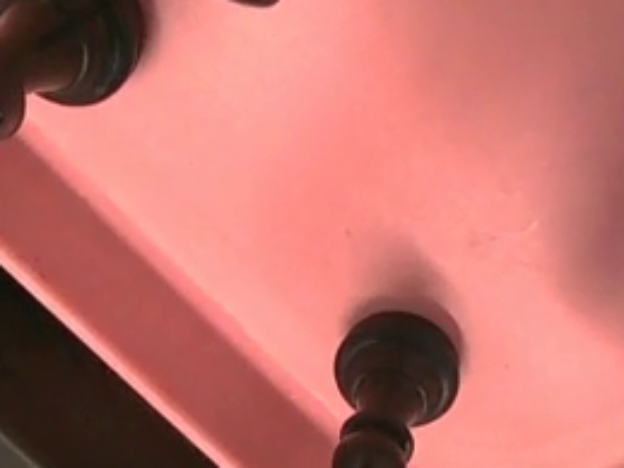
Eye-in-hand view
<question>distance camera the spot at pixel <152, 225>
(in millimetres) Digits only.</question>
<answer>120</answer>
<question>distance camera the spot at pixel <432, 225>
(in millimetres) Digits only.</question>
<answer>109</answer>
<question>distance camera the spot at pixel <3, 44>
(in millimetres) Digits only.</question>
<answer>91</answer>
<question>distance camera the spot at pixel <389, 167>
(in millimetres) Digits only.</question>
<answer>107</answer>
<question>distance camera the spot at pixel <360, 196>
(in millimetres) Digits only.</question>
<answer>110</answer>
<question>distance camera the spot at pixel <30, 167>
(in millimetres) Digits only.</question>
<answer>118</answer>
